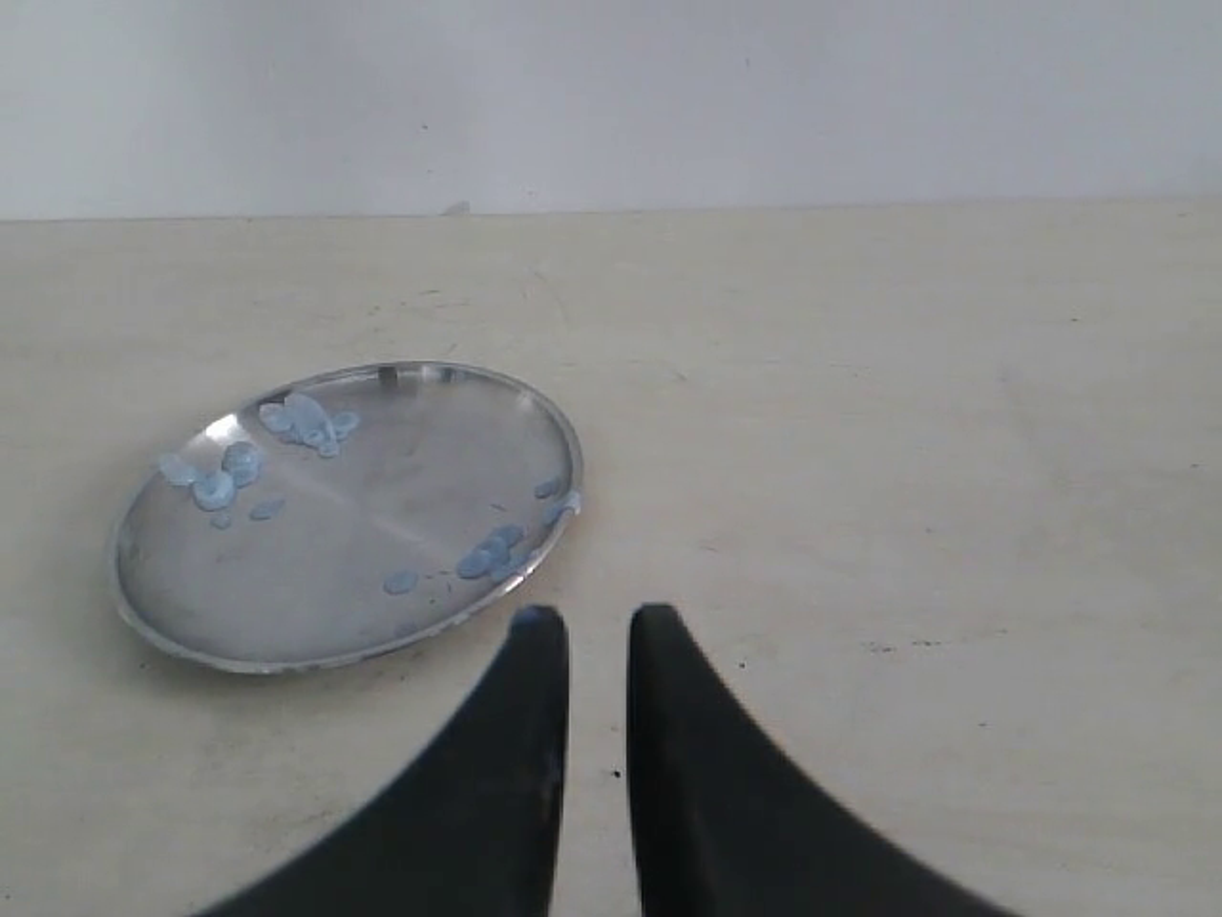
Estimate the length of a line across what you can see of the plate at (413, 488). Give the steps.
Real size ≈ 19.0 cm
Opposite edges: (115, 592), (575, 438)
Size in pixels = √((575 - 115)² + (592 - 438)²) = 485 px
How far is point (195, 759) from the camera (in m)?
0.31
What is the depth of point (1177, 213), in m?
0.60
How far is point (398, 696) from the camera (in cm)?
32.3
